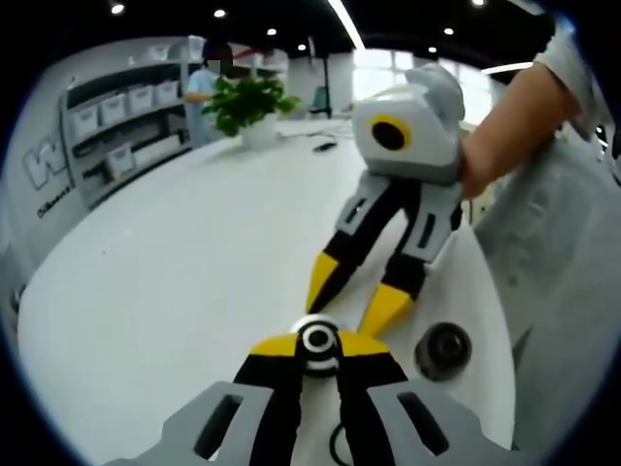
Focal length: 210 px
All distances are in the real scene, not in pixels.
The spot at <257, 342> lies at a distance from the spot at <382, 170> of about 16.6 cm.
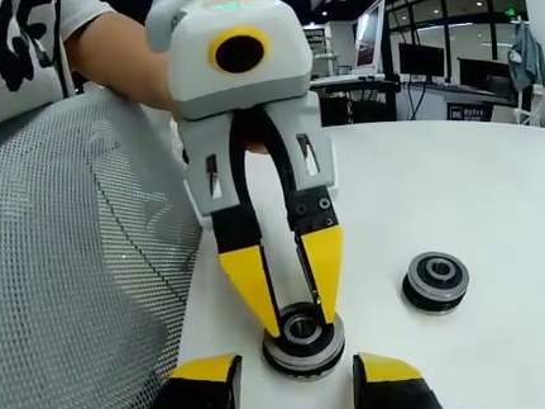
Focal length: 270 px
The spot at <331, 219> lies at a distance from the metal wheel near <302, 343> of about 6.3 cm.
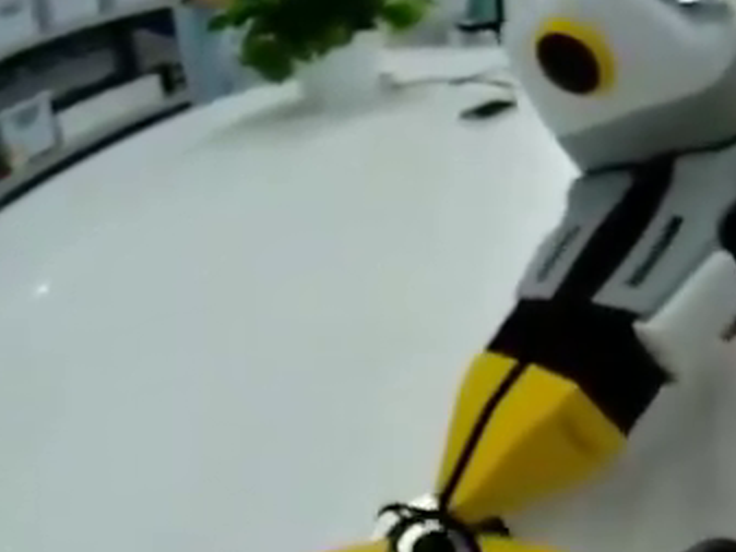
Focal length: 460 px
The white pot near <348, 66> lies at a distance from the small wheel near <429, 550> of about 73.5 cm.
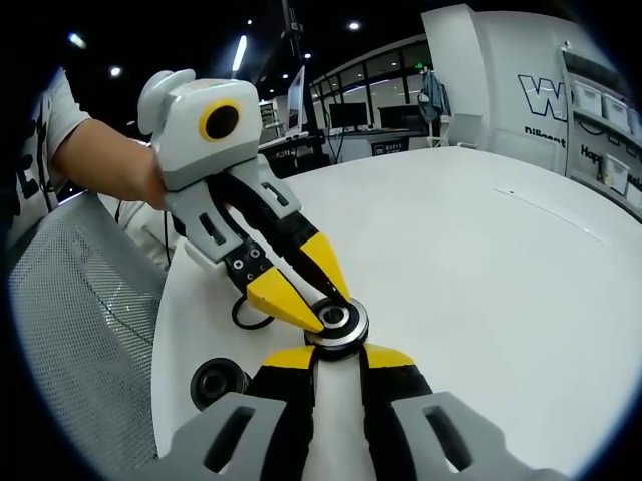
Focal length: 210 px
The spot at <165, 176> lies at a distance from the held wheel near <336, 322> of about 14.1 cm.
